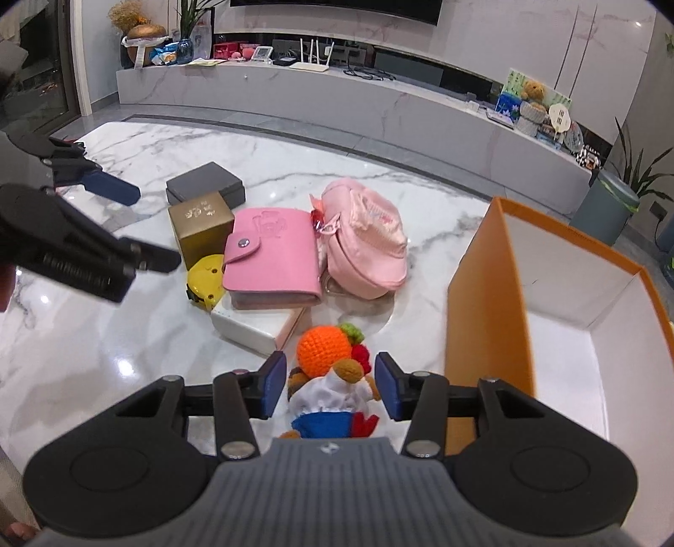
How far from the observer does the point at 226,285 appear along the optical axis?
214mm

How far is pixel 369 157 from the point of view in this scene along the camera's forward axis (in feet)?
4.393

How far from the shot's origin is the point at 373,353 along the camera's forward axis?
0.252m

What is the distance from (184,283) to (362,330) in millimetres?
168

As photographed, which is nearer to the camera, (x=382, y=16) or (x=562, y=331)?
(x=562, y=331)

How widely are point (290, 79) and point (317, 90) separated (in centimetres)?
16.3

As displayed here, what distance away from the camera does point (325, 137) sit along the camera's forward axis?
1427mm

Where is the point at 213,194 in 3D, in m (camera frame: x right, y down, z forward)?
(-0.119, -0.090, 0.291)

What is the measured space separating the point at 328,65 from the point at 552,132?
1.235 meters

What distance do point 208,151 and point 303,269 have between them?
0.341 meters

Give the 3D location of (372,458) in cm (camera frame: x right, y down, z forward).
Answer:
(0.8, 3.3, 5.4)

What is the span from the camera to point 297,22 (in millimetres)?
1312

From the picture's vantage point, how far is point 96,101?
5.423 feet

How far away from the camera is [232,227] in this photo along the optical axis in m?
0.273

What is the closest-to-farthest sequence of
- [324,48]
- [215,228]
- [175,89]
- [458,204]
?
[215,228] < [458,204] < [324,48] < [175,89]

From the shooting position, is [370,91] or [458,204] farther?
[370,91]

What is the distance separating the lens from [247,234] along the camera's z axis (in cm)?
24.9

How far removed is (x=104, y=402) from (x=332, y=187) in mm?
278

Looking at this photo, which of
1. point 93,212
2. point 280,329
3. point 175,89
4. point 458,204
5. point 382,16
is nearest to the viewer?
point 280,329

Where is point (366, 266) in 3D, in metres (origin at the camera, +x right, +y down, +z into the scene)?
(0.027, -0.015, 0.250)

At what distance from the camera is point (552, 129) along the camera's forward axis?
1163mm

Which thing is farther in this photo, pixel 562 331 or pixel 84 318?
pixel 562 331

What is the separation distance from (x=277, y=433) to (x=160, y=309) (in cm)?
14.9
